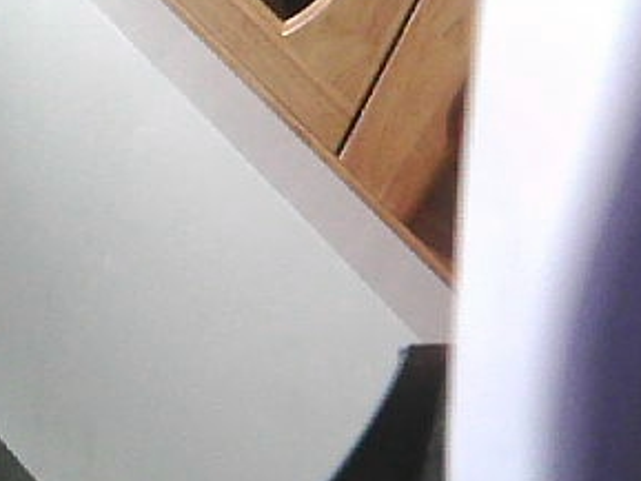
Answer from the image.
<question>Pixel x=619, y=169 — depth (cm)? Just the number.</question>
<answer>7.8</answer>
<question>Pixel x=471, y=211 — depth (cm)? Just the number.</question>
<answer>8.2</answer>
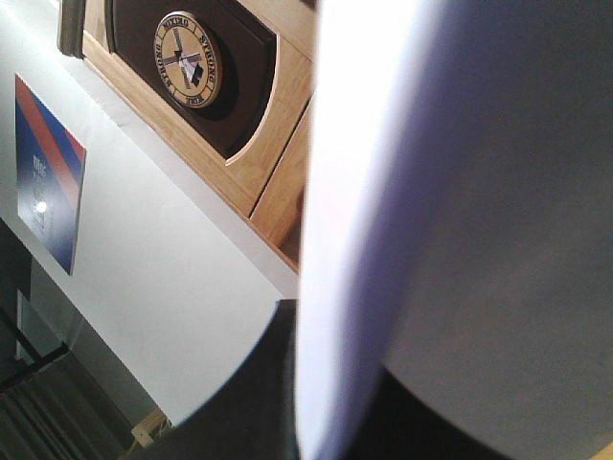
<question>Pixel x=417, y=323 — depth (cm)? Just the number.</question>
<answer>26.1</answer>
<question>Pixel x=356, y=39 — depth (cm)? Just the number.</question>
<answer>6.8</answer>
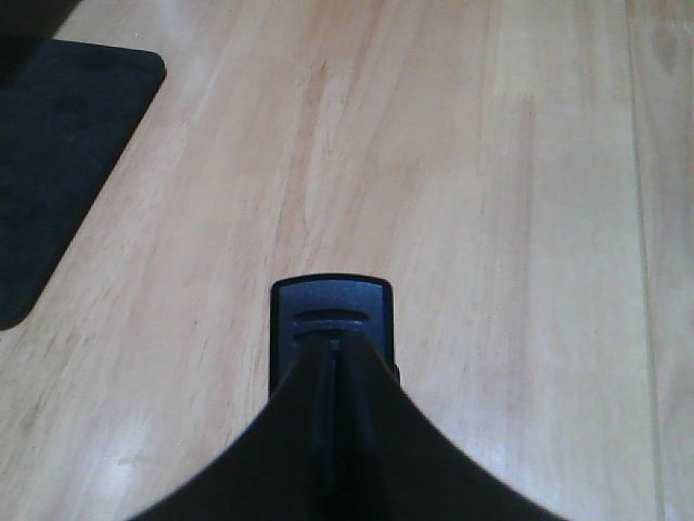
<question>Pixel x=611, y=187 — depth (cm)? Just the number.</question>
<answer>26.0</answer>
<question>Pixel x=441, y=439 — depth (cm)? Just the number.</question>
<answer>7.6</answer>
